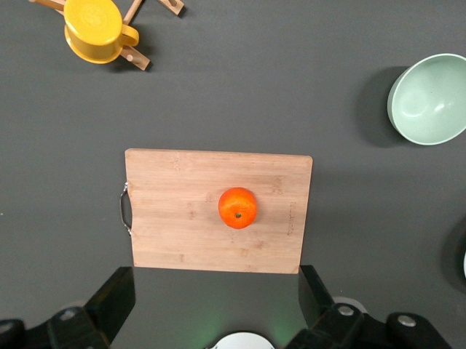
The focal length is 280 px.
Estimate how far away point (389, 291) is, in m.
0.585
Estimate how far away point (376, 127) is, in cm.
49.0
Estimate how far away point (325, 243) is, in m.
0.555
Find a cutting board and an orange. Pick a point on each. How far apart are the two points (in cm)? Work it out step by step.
Cutting board: at (180, 232), depth ≈ 54.1 cm
Orange: at (237, 203), depth ≈ 46.1 cm
Offset across the image ≈ 12.5 cm
Depth offset = 54.1 - 46.1 = 8.0 cm
Distance = √(offset across the image² + depth offset²) = √(12.5² + 8.0²) = 14.8 cm
